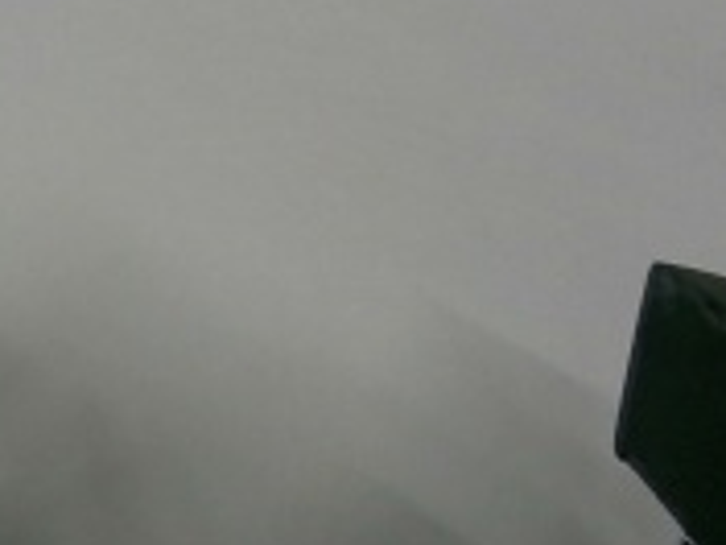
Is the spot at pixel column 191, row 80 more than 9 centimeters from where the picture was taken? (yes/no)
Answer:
yes
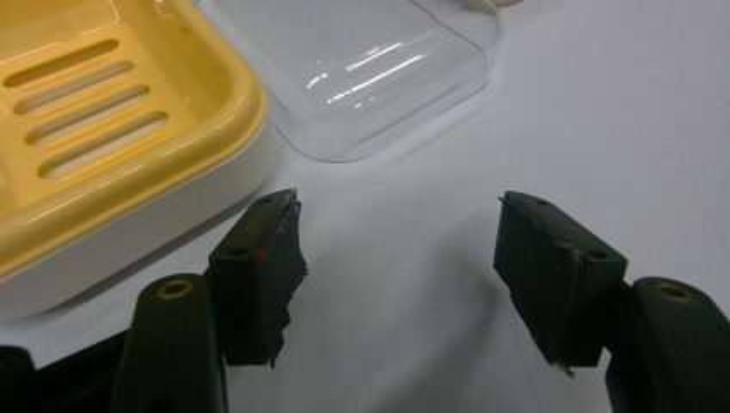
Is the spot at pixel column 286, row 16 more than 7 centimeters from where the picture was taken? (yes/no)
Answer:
yes
